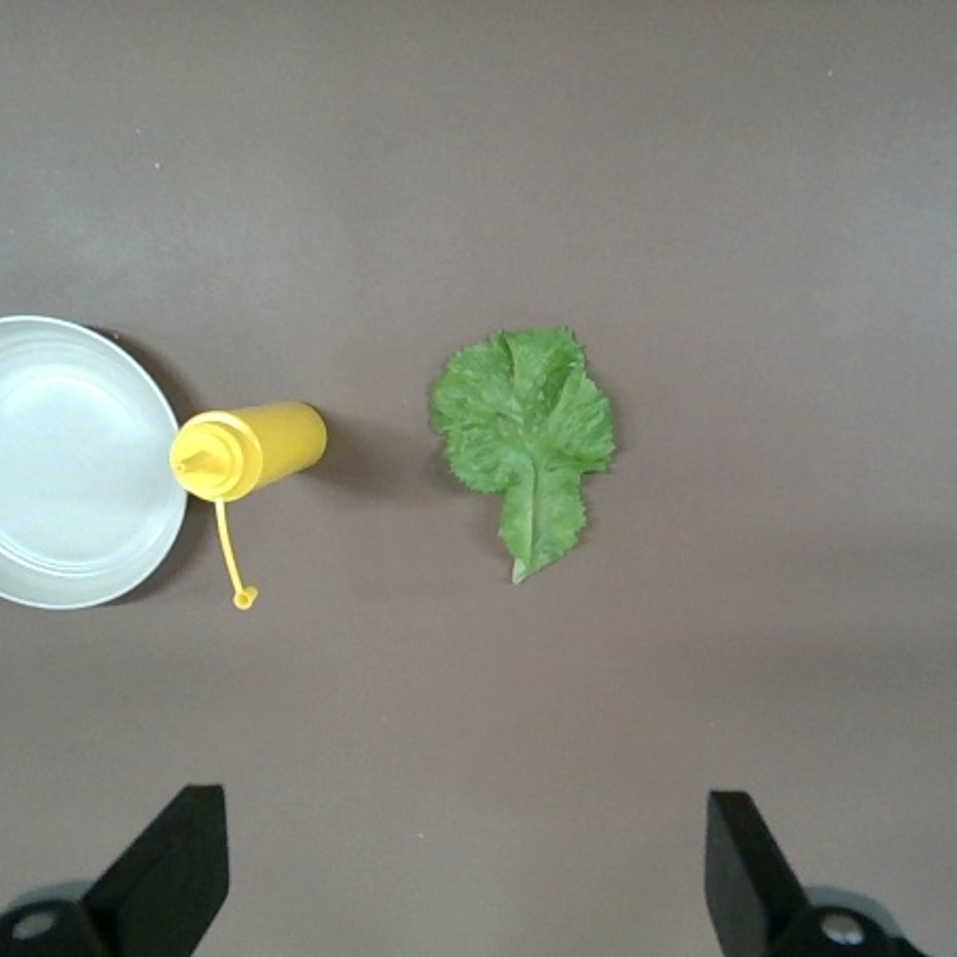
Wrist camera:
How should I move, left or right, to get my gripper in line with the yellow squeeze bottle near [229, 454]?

left

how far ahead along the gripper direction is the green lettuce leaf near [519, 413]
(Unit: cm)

38.8 cm

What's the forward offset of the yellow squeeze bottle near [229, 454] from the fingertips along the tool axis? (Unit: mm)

261 mm

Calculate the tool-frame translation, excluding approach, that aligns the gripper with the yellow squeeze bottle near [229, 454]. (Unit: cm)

left: 13.8 cm, up: 5.9 cm

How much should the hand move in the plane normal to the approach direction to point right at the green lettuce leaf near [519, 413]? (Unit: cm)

right: 0.9 cm, up: 8.0 cm

